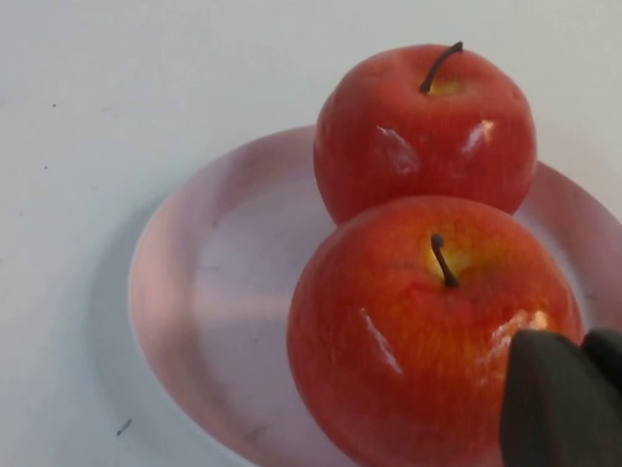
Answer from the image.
Question: Say how far the point at (55, 42) is from the pale pink plate at (201, 316). Round it. Tell me briefly.
Answer: approx 9 in

Question: Looking at this photo, what's the depth of the pale pink plate at (201, 316)? Round it. Tell me briefly.
Answer: Roughly 11 in from the viewpoint.

Question: Give me the depth of the point at (55, 42). Round it. Tell me briefly.
Answer: Roughly 16 in.

Question: what is distance between the point at (269, 169) and the point at (467, 212)
Round it. Tell me briefly.
Answer: Best guess: 5 in.

Question: Who's farther from the camera here, the point at (149, 368) or the point at (343, 354)? Tell me briefly.
Answer: The point at (149, 368) lies farther out.

Question: What is the Euclidean distance between the point at (343, 354) and the point at (190, 232)? Round it. Tell me briefly.
Answer: Around 5 in, point to point.

